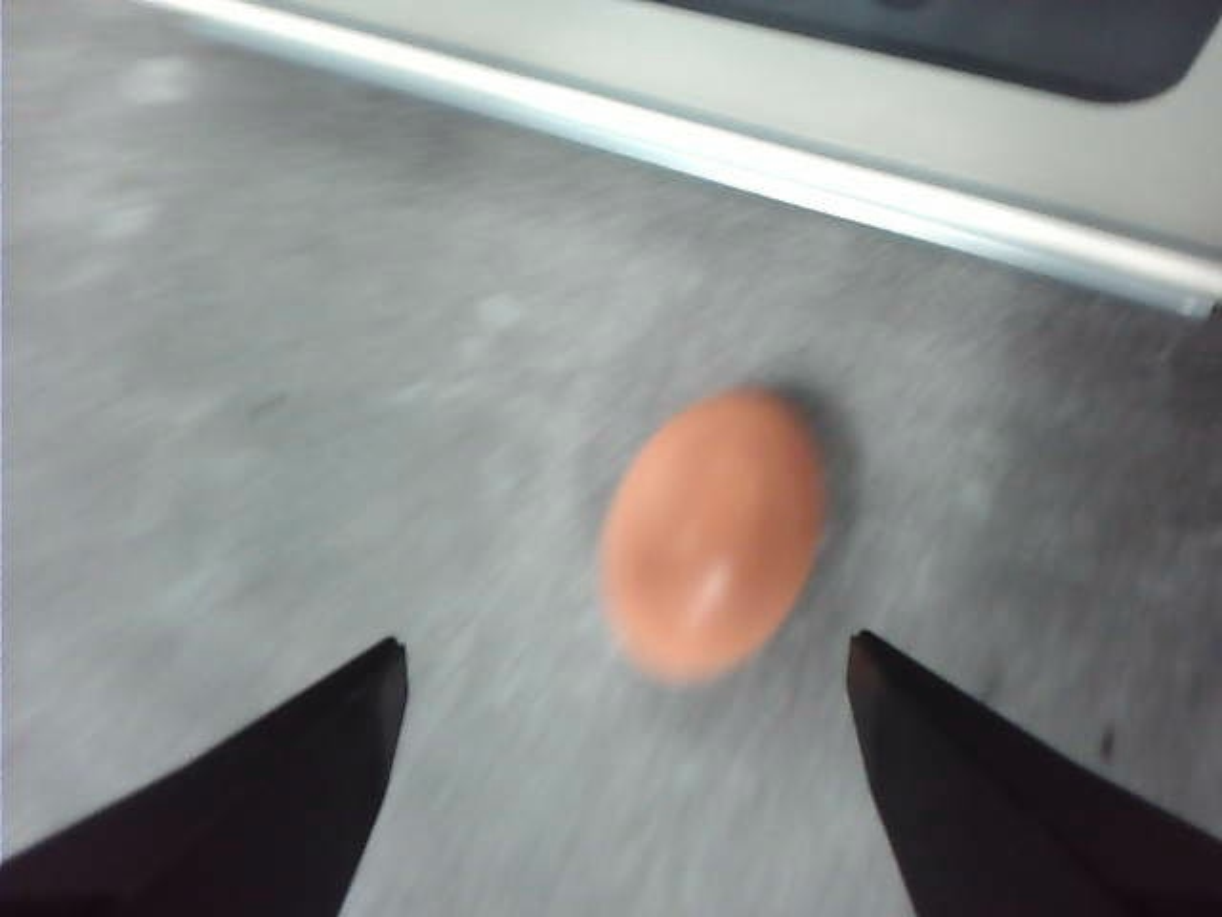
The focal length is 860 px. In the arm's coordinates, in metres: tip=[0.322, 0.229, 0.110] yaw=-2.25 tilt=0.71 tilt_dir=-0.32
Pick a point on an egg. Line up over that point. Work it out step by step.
Egg: at (715, 516)
Where the gripper would land: (701, 677)
Error right in the picture ~ 0.006 m
Error up in the picture ~ 0.028 m
Picture right, in the arm's axes = (cos(yaw), sin(yaw)) = (cos(-2.25), sin(-2.25)) = (-0.628, -0.778)
Picture up, in the arm's axes = (-sin(yaw), cos(yaw)) = (0.778, -0.628)
Move = error right * picture right + error up * picture up = 0.006 * (-0.628, -0.778) + 0.028 * (0.778, -0.628) = (0.018, -0.022) m
Target = tip + move = (0.322, 0.229) + (0.018, -0.022) = (0.340, 0.207) m
Length of the move = sqrt(0.018**2 + (-0.022)**2) = 0.028 m
Already lined up (within 0.02 m)? 0.028 >= 0.02, so no
